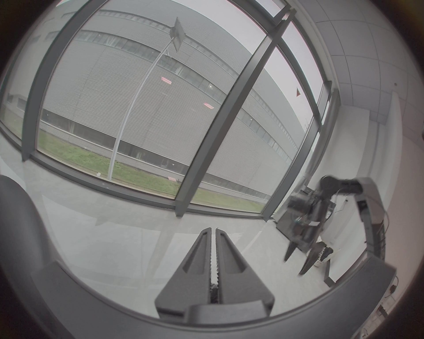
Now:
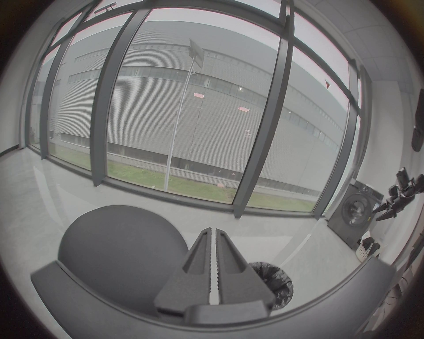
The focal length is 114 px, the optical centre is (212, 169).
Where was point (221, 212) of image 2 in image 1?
[160, 208]
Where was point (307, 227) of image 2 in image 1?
[255, 228]
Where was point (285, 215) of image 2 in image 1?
[234, 215]
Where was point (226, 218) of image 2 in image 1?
[166, 216]
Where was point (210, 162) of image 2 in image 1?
[151, 146]
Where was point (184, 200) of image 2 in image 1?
[115, 190]
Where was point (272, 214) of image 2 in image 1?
[220, 214]
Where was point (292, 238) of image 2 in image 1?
[240, 241]
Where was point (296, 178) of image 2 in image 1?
[248, 178]
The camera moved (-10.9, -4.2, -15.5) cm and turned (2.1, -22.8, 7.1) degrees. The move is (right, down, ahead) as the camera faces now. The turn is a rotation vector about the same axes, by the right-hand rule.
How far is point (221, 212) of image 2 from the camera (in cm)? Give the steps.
Same point in image 1: (160, 208)
Lens distortion: too large to triangulate
Depth by eye: about 111.7 cm
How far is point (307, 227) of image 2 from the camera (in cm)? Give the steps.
Same point in image 1: (255, 228)
Lens distortion: too large to triangulate
Depth by eye: about 113.2 cm
